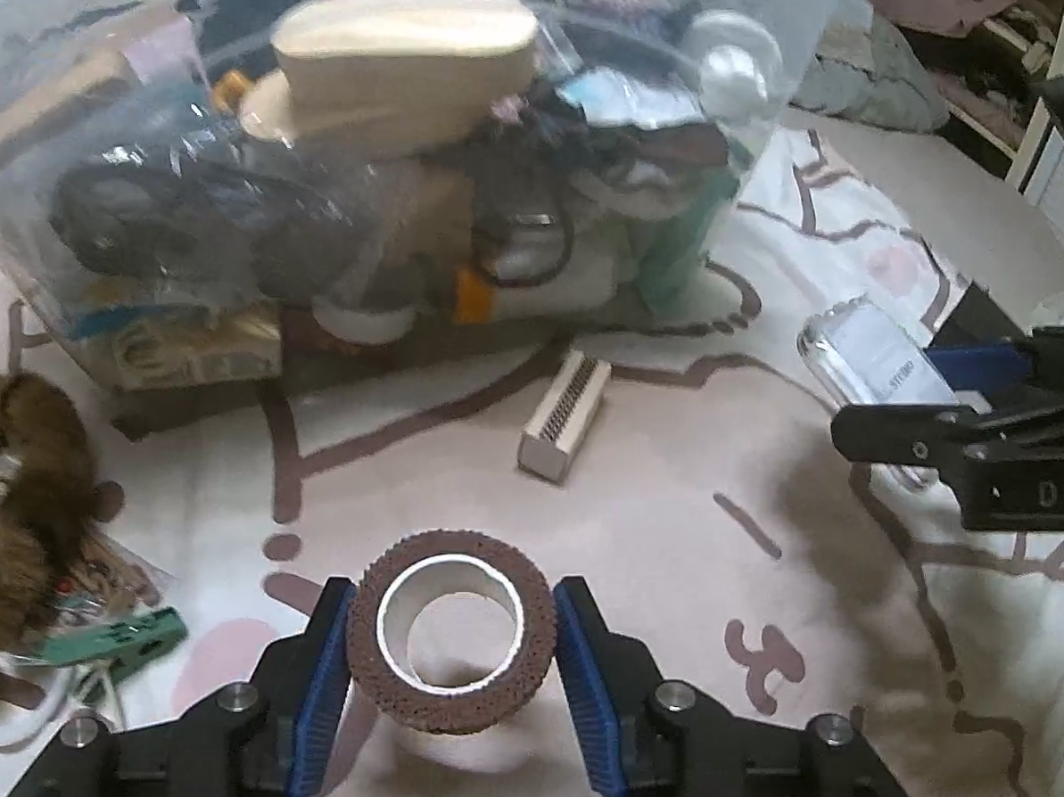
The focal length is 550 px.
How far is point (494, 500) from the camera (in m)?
0.20
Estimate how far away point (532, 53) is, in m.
0.14
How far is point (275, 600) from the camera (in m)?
0.18
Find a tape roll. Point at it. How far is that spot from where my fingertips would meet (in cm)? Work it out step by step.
Where the fingertips would meet: at (450, 597), depth ≈ 13.1 cm
Tape roll: at (433, 565), depth ≈ 11.1 cm
Forward = object depth - fingertip depth = 11.1 - 13.1 = -2.0 cm
Right of the fingertips ≈ -0.3 cm
Down from the fingertips ≈ -1.2 cm
Total distance = √(forward² + right² + down²) = √((-2.0)² + (-0.3)² + (-1.2)²) = 2.4 cm
